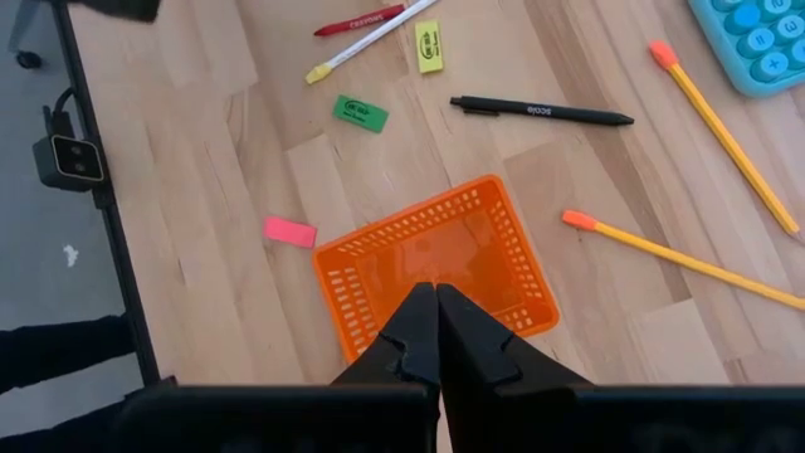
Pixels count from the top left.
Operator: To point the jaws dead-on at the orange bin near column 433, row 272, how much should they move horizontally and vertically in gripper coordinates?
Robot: Move the gripper 1.9 cm to the right and 10.0 cm down.
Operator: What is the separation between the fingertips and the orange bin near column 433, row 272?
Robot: Distance is 23.9 cm.
